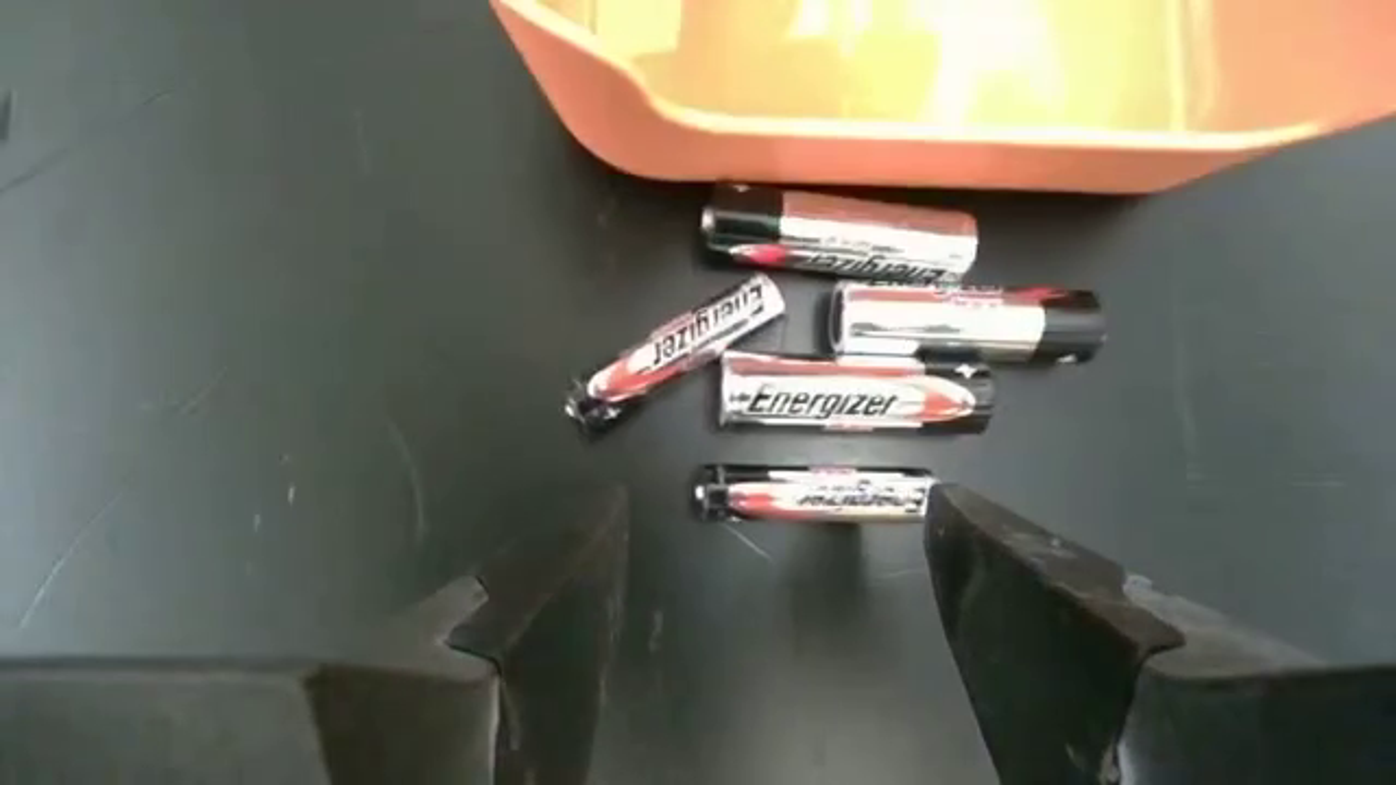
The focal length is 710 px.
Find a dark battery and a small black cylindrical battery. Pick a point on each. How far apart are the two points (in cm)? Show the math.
Dark battery: pixel (792, 230), depth ≈ 13.3 cm
Small black cylindrical battery: pixel (821, 493), depth ≈ 13.0 cm
Difference across the image ≈ 4.9 cm
Depth difference = 13.3 − 13.0 = 0.3 cm
Straight-line distance = √(difference across the image² + depth difference²) = √(4.9² + 0.3²) = 4.9 cm
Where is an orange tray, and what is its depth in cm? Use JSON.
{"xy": [1113, 97], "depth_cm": 14.9}
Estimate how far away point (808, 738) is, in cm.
13.7
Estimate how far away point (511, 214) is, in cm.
14.2
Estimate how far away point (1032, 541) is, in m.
0.085
